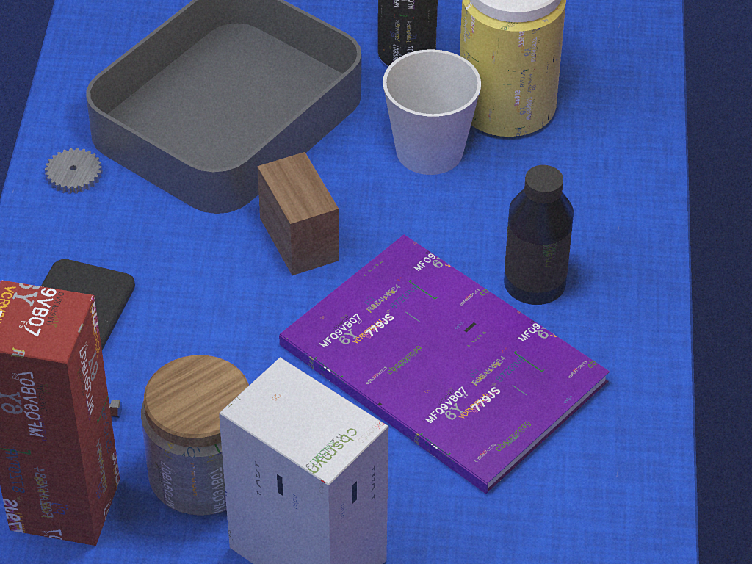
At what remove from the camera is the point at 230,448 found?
1.485 metres

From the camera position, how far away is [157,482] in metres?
1.591

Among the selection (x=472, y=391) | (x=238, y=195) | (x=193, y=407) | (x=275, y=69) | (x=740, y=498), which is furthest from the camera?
(x=740, y=498)

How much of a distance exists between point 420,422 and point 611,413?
0.152 metres

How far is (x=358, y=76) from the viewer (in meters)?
1.879

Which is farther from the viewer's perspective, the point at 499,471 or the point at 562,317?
the point at 562,317

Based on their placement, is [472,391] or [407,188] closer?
[472,391]

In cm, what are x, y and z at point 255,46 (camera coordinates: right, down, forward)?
(-11.0, -21.5, 195.1)

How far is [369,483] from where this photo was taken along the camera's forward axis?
147.8 centimetres

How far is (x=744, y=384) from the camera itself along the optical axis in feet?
8.589

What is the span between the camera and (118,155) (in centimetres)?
184.4

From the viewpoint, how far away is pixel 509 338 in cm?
170.5

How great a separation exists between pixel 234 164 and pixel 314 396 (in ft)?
1.193

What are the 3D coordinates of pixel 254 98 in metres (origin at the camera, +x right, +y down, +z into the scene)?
(-0.109, -0.164, 1.905)

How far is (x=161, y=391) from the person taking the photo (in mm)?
1558

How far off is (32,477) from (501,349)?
1.292ft

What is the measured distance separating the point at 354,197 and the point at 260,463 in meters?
0.413
